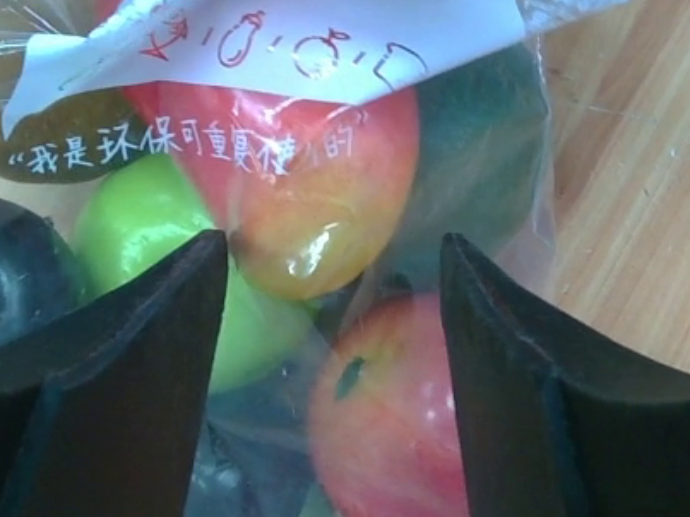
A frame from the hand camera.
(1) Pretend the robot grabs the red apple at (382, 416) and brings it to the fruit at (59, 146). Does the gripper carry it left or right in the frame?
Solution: Left.
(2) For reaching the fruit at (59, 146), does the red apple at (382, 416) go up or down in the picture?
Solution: Up.
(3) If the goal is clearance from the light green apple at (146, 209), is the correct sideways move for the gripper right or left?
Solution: Right.
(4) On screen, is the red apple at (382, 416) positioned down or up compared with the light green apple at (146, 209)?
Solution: Down.
